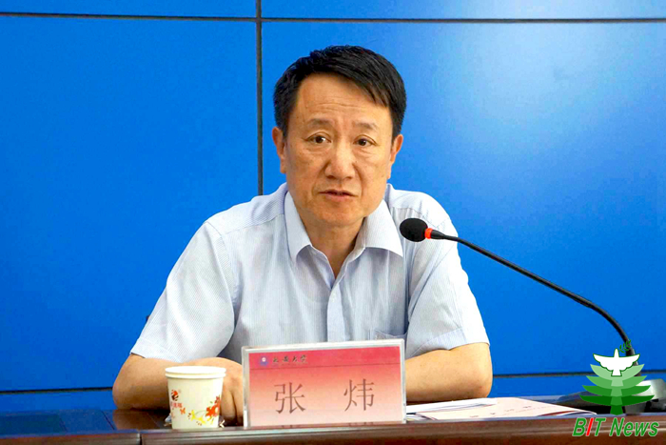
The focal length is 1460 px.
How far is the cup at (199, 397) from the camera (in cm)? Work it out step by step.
Opposite edges: (195, 365), (195, 429)
True span ≈ 7.8 cm
Span in the image = 429 − 365 = 64 px
Depth = focal length × true span ÷ span in the image = 1460 × 7.8 ÷ 64 = 177.9 cm
